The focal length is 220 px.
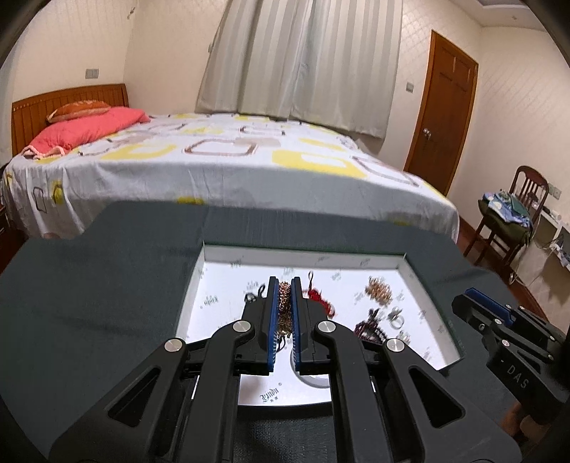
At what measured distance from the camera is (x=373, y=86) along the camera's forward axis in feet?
4.887

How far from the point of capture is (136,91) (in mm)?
1388

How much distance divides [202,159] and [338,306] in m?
0.468

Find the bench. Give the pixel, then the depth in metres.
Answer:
(100,285), 0.217 metres

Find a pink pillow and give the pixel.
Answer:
[86, 130]

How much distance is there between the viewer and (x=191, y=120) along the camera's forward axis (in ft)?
4.036

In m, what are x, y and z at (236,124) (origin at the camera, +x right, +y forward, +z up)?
(-0.281, 1.131, 0.601)

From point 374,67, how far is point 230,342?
211.4 cm

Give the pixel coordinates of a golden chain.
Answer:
[284, 303]

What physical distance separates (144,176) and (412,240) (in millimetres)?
693

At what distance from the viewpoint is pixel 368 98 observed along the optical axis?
1552 millimetres

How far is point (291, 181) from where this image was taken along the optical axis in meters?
0.509

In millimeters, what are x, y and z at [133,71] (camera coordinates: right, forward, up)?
(-1416, 1259, 1486)

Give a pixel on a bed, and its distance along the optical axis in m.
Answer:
(228,160), 0.513 m

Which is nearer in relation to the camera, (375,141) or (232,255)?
(232,255)

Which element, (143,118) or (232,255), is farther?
(143,118)

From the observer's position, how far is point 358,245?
1.386 ft

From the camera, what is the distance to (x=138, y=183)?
1.548ft

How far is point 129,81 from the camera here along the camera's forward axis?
51.47 inches

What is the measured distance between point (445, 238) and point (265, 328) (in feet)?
2.126

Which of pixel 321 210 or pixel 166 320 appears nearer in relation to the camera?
pixel 166 320
